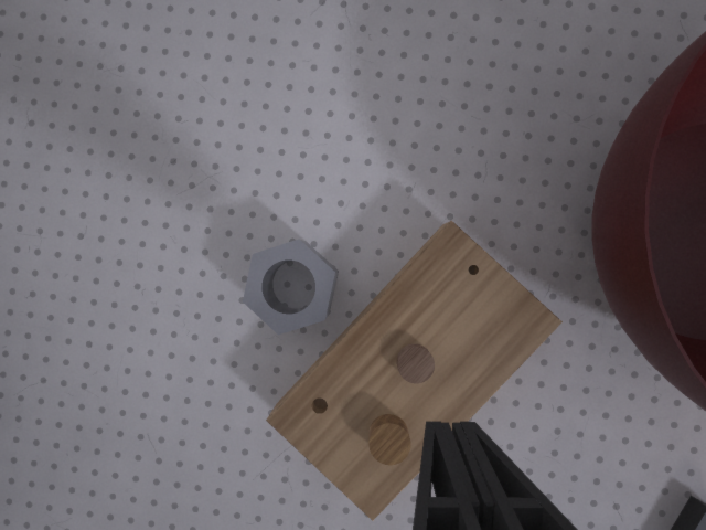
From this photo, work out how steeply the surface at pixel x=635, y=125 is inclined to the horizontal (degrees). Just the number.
83
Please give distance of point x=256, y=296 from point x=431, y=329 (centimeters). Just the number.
8.0
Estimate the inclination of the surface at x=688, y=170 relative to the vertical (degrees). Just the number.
90
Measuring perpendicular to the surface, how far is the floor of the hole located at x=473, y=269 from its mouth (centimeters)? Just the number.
0.7
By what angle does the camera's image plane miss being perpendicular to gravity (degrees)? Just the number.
2
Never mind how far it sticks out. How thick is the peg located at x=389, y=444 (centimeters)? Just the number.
1.8
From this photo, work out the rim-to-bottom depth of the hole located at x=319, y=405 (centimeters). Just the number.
0.6
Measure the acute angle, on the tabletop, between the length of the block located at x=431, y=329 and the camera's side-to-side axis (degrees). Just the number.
47
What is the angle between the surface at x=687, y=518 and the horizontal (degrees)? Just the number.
90
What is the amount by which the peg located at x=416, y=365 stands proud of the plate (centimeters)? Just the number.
0.6
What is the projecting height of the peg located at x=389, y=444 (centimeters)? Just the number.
1.0
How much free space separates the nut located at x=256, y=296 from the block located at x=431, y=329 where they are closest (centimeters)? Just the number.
1.1
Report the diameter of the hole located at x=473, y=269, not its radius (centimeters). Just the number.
0.5
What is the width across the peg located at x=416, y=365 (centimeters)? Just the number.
1.6
